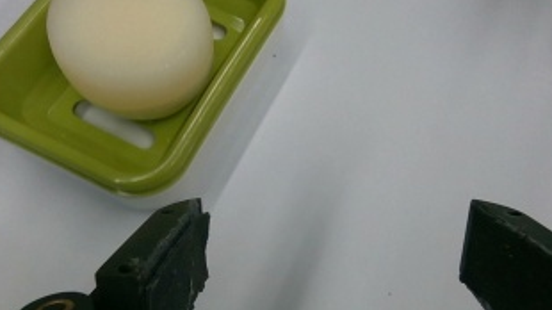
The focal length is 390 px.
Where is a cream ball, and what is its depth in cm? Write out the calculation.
Position in the image: (129, 32)
Edges: (52, 52), (212, 52)
Size in the image = 212 − 52 = 160 px
Real size ≈ 6.3 cm
Depth = focal length × real size / size in the image = 390 × 6.3 / 160 = 15.4 cm
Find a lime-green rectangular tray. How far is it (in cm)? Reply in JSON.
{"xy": [24, 98], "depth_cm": 17.2}
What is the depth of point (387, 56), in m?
0.223
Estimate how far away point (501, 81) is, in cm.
22.8
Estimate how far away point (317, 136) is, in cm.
20.3
